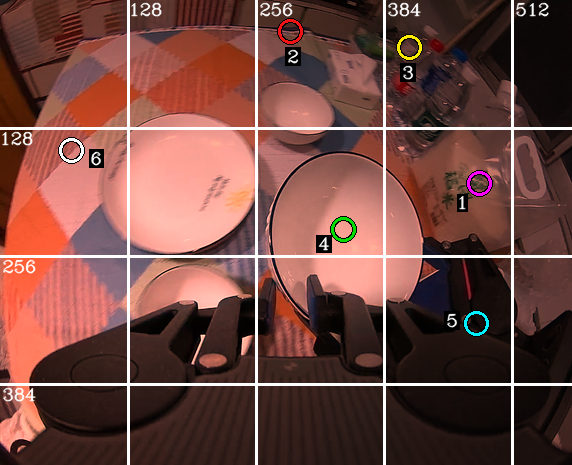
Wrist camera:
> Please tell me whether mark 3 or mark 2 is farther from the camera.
Mark 2.
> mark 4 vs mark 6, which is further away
Mark 6.
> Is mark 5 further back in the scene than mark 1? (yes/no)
No.
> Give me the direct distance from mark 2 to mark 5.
75 cm.
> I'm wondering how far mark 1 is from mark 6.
65 cm.
